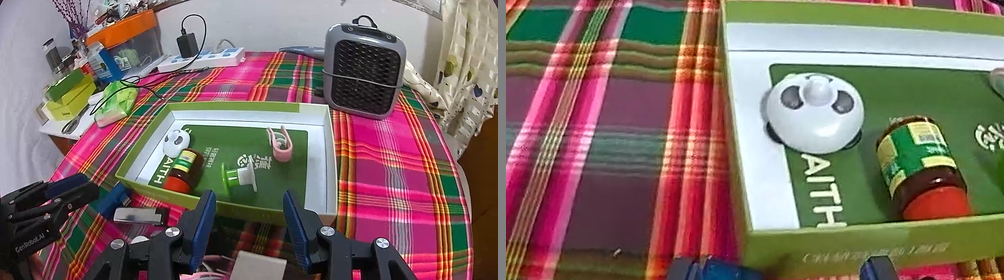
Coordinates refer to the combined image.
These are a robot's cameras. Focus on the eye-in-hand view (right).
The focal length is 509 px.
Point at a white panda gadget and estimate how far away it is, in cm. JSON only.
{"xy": [814, 113], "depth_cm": 23.0}
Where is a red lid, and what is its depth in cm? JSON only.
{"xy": [938, 204], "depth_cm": 19.1}
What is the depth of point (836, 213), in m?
0.214
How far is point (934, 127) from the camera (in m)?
0.215
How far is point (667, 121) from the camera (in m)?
0.242
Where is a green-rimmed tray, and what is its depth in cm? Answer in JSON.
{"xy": [885, 17], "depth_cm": 28.0}
